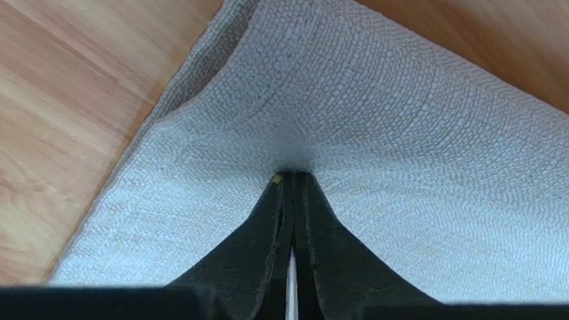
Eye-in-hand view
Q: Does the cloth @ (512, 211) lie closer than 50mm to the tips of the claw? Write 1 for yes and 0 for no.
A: 0
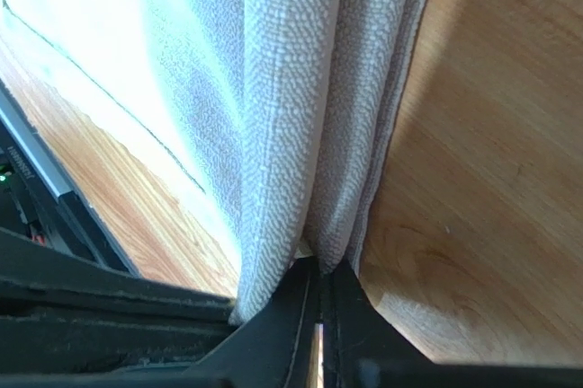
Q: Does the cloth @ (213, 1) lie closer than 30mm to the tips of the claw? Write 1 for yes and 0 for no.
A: 0
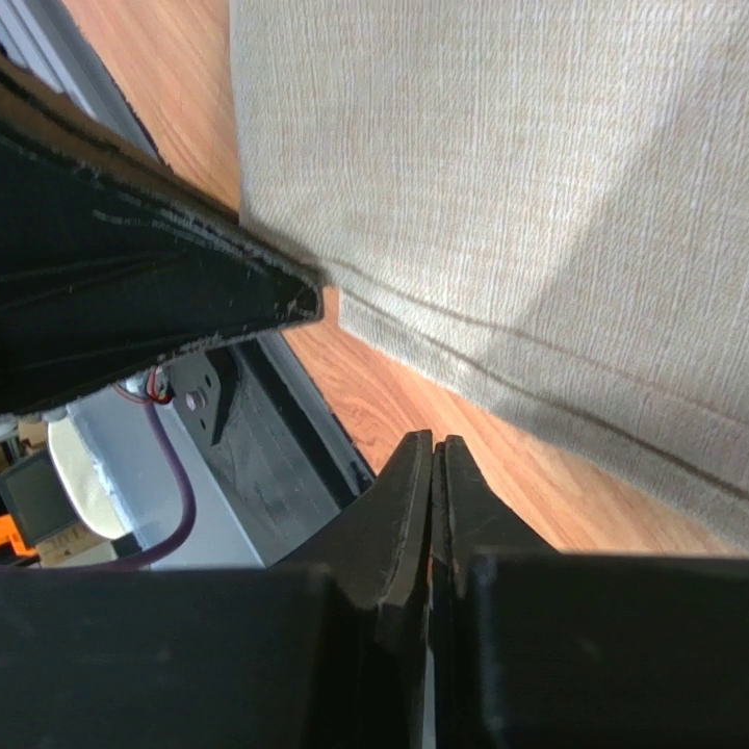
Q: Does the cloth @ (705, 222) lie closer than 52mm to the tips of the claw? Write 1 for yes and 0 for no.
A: 0
